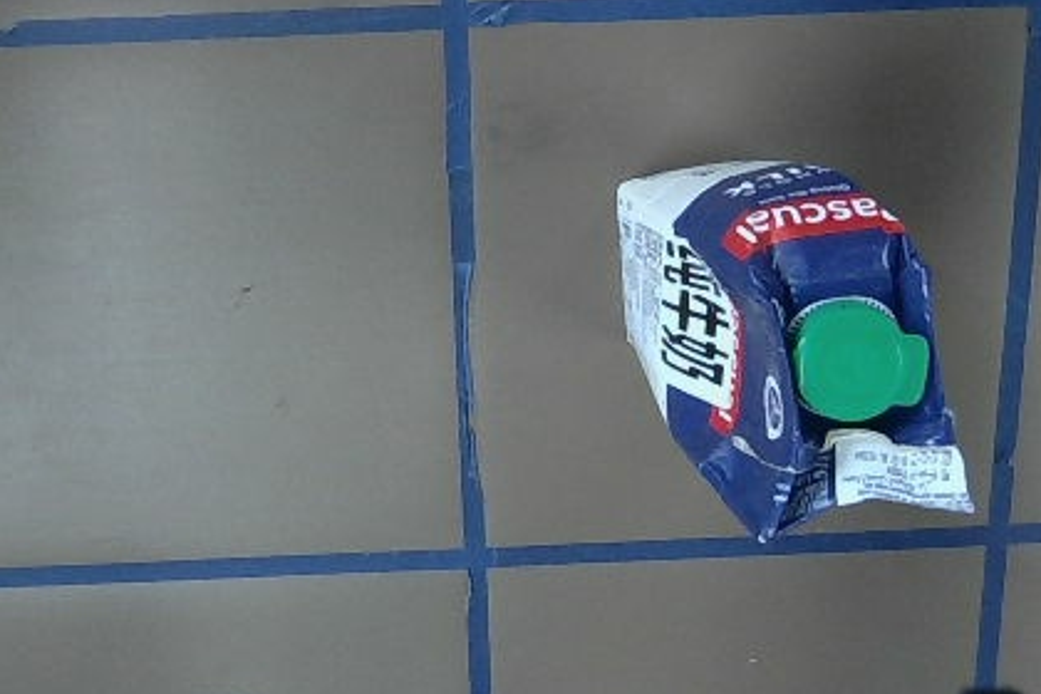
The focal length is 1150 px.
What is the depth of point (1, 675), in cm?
53.2
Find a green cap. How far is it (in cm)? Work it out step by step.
Location: (858, 365)
Endpoints: (794, 359), (928, 359)
Apparent size = 928 - 794 = 134 px
Actual size ≈ 3.5 cm
Distance = focal length × actual size / apparent size = 1150 × 3.5 / 134 = 30.0 cm
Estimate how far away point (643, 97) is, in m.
0.47
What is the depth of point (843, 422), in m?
0.31
